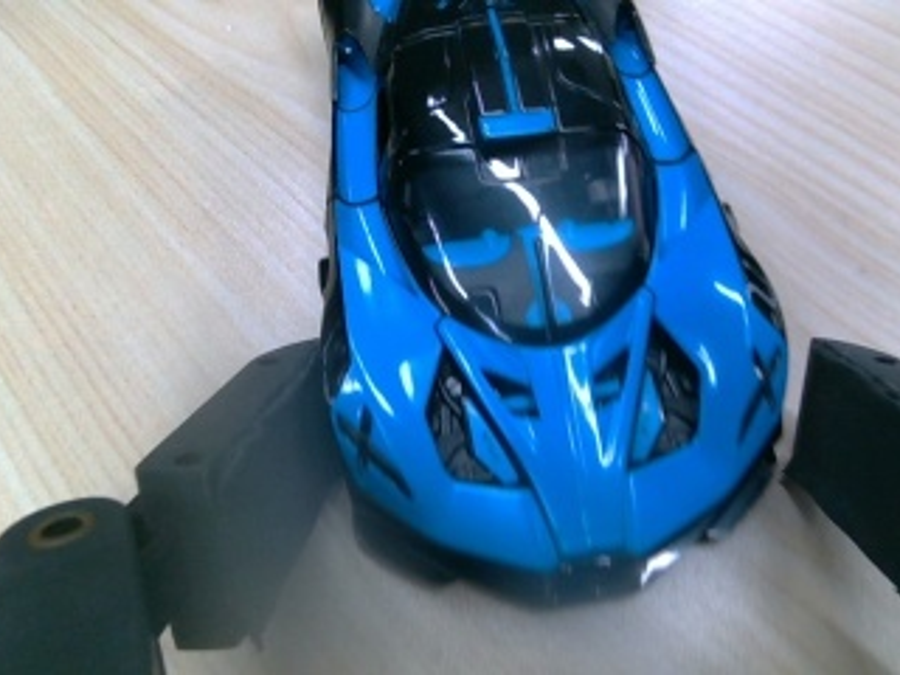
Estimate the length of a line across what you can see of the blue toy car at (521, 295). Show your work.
Physical span ≈ 6.2 cm
Edge pixels: (324, 295), (772, 295)
Apparent span = 772 − 324 = 448 px
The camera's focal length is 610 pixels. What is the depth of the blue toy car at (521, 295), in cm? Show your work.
Distance = focal length × physical span ÷ apparent span = 610 × 6.2 ÷ 448 = 8.4 cm
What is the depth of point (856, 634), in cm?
8.9
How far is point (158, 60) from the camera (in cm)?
15.6
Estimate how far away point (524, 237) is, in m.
0.082
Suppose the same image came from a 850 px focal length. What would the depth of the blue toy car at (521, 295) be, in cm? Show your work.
Distance = focal length × physical span ÷ apparent span = 850 × 6.2 ÷ 448 = 11.8 cm
